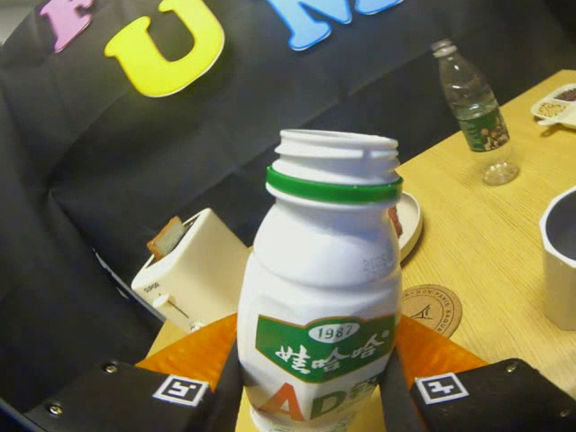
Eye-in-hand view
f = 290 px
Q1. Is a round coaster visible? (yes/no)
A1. Yes

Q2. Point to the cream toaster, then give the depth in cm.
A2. (x=187, y=271), 38.1 centimetres

